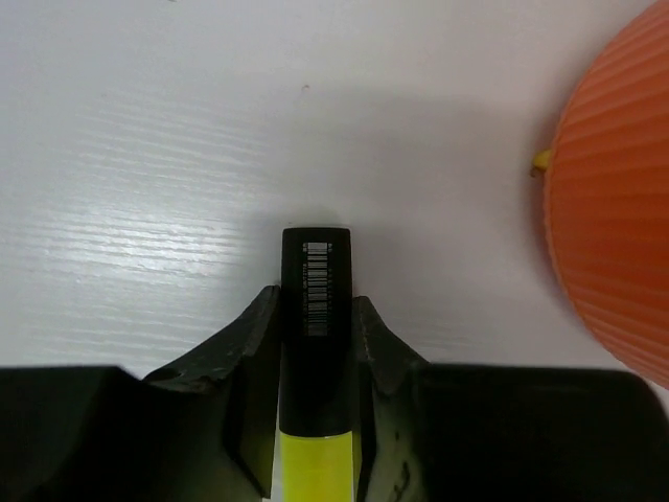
**What depth does the camera see the yellow highlighter near <316, 261> at?**
~13.8cm

**Which is nearer to us in this shot, the round orange organiser near <617, 209> or the spot at pixel <481, 142>?**
the round orange organiser near <617, 209>

**Assess if the spot at pixel <604, 406> is at a larger distance from the camera than the spot at pixel <6, 185>. Reply YES or NO.**
NO

